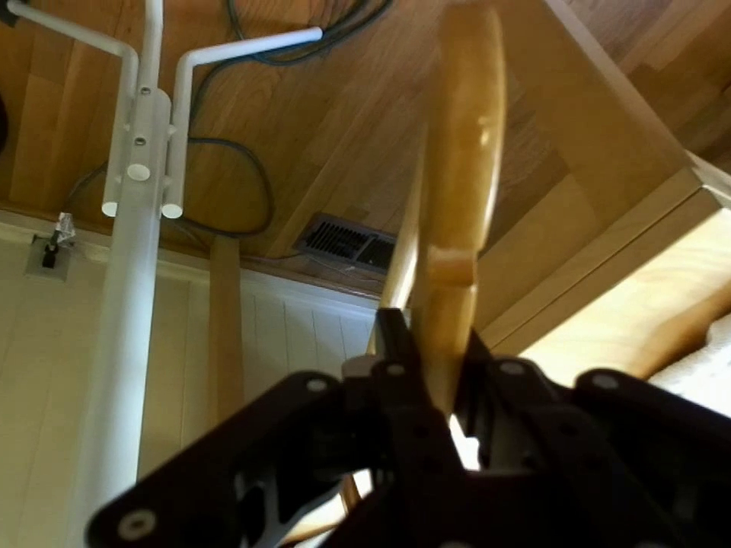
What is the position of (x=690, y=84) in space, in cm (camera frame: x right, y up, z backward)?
(65.6, 38.6, -119.1)

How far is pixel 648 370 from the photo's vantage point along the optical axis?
470 millimetres

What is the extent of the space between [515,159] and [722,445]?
48.25 inches

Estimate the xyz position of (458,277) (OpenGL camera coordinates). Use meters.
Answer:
(0.021, -0.001, -0.132)

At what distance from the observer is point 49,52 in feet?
2.885

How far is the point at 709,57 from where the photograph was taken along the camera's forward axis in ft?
3.764

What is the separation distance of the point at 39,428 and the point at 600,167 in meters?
0.932

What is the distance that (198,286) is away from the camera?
4.056 feet

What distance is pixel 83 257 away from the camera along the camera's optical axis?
1.147 metres

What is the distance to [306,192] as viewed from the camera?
1.222 metres

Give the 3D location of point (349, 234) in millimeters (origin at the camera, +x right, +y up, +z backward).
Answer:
(-41, 95, -1347)

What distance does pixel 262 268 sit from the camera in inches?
53.77

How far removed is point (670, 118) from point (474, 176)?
4.349 feet

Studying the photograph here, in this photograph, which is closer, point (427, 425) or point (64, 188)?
point (427, 425)

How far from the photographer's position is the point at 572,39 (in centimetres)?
45.4

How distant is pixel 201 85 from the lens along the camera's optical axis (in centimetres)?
98.5

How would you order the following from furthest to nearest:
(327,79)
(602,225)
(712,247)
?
(327,79), (602,225), (712,247)

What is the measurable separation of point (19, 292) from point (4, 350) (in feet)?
0.420

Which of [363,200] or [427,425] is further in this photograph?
[363,200]

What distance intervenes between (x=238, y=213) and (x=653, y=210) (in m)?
1.000

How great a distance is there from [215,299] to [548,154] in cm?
79.3

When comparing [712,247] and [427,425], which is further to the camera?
[712,247]

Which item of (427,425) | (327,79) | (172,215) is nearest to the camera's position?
(427,425)
